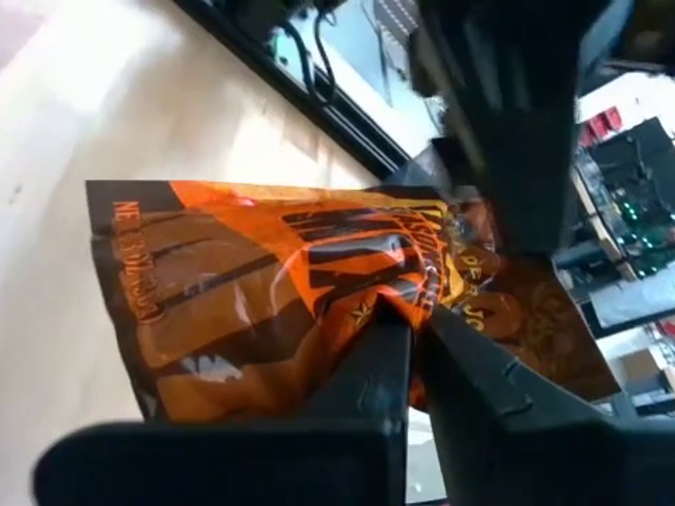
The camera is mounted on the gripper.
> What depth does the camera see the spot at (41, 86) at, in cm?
About 26.5cm
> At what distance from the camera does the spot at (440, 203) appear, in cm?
About 13.3cm
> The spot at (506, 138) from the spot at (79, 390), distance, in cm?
About 20.9cm
